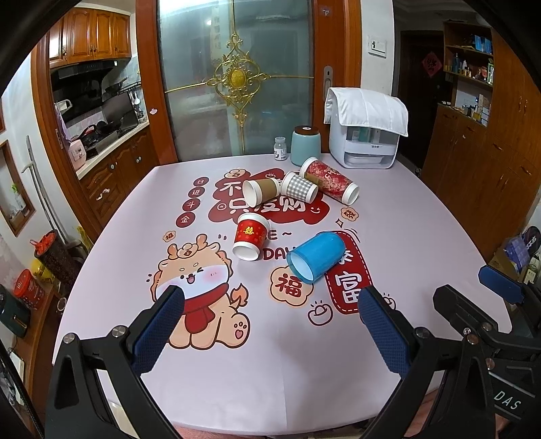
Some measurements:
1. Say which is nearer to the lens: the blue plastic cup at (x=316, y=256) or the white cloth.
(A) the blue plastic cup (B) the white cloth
(A)
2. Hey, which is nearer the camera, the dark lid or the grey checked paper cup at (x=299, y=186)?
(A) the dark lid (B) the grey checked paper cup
(B)
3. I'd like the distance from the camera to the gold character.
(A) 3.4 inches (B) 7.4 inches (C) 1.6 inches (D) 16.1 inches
(D)
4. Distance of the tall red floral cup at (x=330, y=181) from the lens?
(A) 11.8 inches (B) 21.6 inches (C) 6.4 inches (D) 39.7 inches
(B)
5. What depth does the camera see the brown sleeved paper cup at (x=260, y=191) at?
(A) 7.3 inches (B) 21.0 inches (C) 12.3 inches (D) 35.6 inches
(B)
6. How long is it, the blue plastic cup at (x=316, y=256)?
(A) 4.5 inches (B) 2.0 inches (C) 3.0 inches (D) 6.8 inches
(A)
